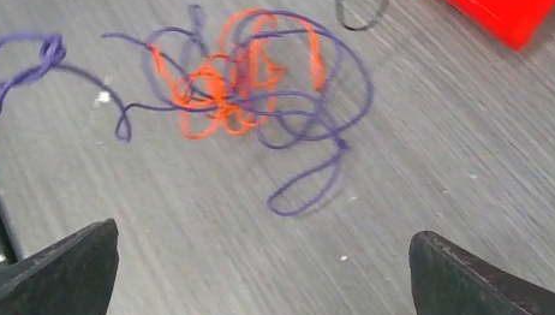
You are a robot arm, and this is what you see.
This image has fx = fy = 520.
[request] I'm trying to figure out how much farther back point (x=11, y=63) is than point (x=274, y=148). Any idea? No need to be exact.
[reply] Roughly 9 cm.
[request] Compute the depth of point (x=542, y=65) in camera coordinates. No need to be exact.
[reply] 27 cm or so.
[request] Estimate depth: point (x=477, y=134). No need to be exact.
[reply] Estimated at 27 cm.
